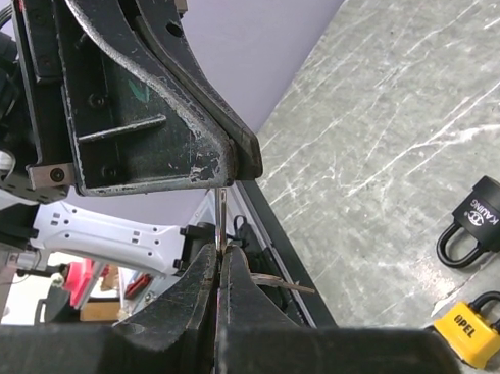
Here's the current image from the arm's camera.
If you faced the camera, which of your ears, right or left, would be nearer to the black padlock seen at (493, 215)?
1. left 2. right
1
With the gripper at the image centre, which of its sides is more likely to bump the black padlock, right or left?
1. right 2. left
1
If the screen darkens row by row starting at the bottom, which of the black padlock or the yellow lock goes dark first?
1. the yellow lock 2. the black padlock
1
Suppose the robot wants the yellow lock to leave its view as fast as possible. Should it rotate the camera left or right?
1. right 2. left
2
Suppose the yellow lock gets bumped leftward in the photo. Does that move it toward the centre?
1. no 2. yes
2
